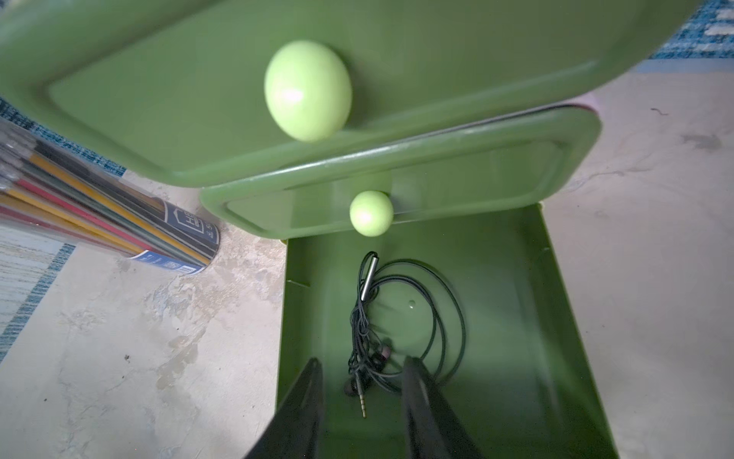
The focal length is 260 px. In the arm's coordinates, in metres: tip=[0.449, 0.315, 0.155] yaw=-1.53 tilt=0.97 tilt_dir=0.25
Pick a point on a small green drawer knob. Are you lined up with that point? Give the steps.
Small green drawer knob: pixel (307, 77)
Where the gripper would land if lowered straight down: (413, 373)
Gap right in the picture: about 0.004 m
Gap up in the picture: about 0.065 m
Picture right, in the arm's axes = (cos(yaw), sin(yaw)) = (cos(-1.53), sin(-1.53)) = (0.041, -0.999)
Picture up, in the arm's axes = (-sin(yaw), cos(yaw)) = (0.999, 0.041)
Move = gap right * picture right + gap up * picture up = 0.004 * (0.041, -0.999) + 0.065 * (0.999, 0.041) = (0.065, -0.001) m
Target = tip + move = (0.449, 0.315) + (0.065, -0.001) = (0.514, 0.314) m
Length of the move = sqrt(0.065^2 + (-0.001)^2) = 0.065 m
Lined up (within 0.02 m)? 0.065 >= 0.02, so no
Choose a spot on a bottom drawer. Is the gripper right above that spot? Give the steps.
Bottom drawer: pixel (521, 396)
Where the gripper would land if lowered straight down: (413, 373)
Gap right in the picture: about 0.076 m
Gap up in the picture: about -0.014 m
Picture right, in the arm's axes = (cos(yaw), sin(yaw)) = (cos(-1.53), sin(-1.53)) = (0.041, -0.999)
Picture up, in the arm's axes = (-sin(yaw), cos(yaw)) = (0.999, 0.041)
Move = gap right * picture right + gap up * picture up = 0.076 * (0.041, -0.999) + (-0.014) * (0.999, 0.041) = (-0.011, -0.076) m
Target = tip + move = (0.449, 0.315) + (-0.011, -0.076) = (0.438, 0.239) m
Length of the move = sqrt((-0.011)^2 + (-0.076)^2) = 0.077 m
Lined up (within 0.02 m)? 0.077 >= 0.02, so no
